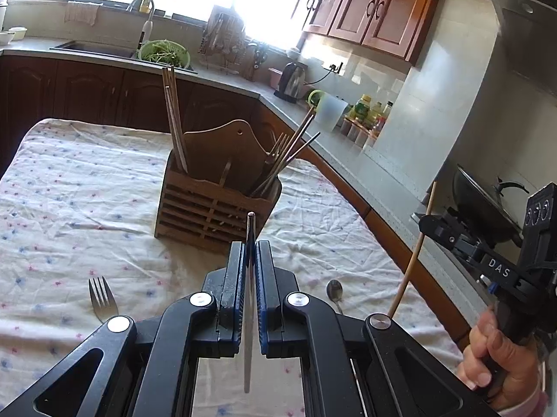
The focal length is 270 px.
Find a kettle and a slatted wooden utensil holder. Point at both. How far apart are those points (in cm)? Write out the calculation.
Kettle: at (292, 79), depth ≈ 148.4 cm
Slatted wooden utensil holder: at (203, 214), depth ≈ 35.6 cm
Offset in the image plane ≈ 72.1 cm
Depth offset = 148.4 - 35.6 = 112.8 cm
Total distance = √(offset in the image plane² + depth offset²) = √(72.1² + 112.8²) = 133.9 cm
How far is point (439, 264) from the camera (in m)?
0.489
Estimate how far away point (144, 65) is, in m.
1.134
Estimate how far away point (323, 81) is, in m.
1.779
